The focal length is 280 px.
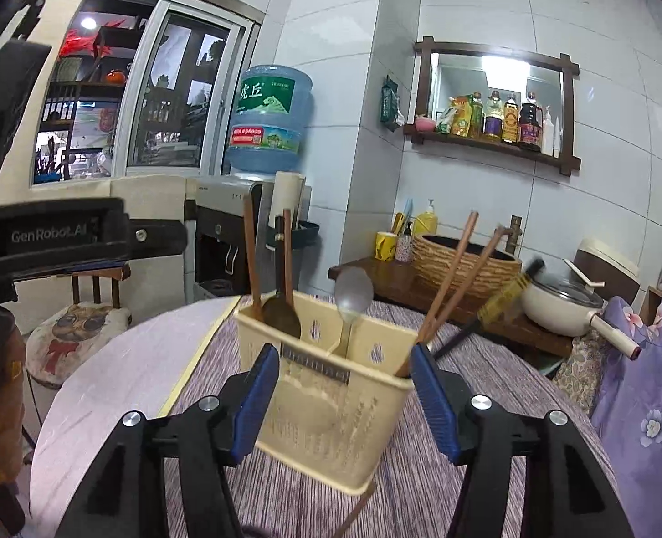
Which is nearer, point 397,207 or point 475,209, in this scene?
point 475,209

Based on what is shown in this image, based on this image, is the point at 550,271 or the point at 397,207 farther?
the point at 397,207

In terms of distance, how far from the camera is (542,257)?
88.6cm

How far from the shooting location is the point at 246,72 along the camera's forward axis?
75.6 centimetres

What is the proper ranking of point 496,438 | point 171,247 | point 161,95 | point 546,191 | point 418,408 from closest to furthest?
point 496,438 < point 171,247 < point 418,408 < point 161,95 < point 546,191

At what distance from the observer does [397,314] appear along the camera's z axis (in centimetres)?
60.8

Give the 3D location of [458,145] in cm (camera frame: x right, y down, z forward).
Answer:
(53.2, -52.6, 101.4)

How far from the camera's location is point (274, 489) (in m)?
0.192

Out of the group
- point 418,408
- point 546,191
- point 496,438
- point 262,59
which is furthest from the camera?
point 262,59

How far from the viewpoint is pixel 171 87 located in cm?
76.2

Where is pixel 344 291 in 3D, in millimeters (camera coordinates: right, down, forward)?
(11, 18, 226)

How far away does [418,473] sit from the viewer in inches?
8.78

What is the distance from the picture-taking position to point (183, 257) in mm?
970

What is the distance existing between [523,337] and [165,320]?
821 mm

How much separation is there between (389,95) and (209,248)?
869 mm

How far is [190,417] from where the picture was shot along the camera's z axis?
2.71 inches

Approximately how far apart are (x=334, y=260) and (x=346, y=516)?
2.763 feet

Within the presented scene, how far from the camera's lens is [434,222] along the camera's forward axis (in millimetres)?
1099

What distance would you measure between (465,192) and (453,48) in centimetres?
69.7

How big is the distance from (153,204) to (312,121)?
0.639 metres

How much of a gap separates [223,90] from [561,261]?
1513mm

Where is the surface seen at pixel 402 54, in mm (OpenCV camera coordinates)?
(293, -925, 917)

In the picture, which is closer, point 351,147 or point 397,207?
point 351,147
